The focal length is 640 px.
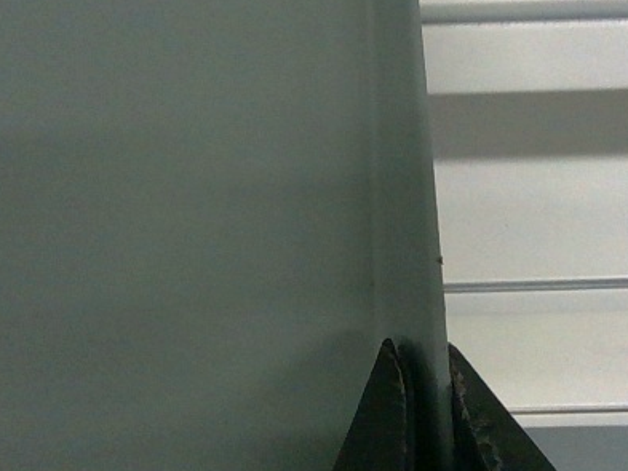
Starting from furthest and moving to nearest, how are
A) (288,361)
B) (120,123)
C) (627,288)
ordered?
(627,288) → (120,123) → (288,361)

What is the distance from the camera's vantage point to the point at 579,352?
0.74m

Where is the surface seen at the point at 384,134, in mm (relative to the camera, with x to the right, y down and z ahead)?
(14, -20, 122)

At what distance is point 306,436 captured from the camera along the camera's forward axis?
10.1 cm

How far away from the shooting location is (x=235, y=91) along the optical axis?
13.2 cm

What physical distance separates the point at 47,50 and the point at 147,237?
2.03 inches

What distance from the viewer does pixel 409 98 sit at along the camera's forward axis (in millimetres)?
115

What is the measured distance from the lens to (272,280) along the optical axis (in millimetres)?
115

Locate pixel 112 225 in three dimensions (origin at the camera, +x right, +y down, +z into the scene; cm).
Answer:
(-3.7, -0.2, 12.0)

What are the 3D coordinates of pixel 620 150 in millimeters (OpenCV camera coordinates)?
(270, -75, 543)

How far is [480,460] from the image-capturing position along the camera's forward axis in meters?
0.07

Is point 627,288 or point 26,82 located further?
point 627,288

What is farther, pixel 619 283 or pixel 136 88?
pixel 619 283

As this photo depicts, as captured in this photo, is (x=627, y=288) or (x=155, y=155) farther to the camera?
(x=627, y=288)

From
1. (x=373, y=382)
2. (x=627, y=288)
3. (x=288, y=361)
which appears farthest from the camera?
(x=627, y=288)

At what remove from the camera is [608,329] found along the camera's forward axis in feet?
2.44

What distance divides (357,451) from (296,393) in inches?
1.29

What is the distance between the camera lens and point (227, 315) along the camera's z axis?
4.43 inches

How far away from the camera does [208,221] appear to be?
0.393ft

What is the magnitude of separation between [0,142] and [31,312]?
1.45 inches

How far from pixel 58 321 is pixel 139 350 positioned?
1.5 cm

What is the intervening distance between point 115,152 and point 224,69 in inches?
1.12
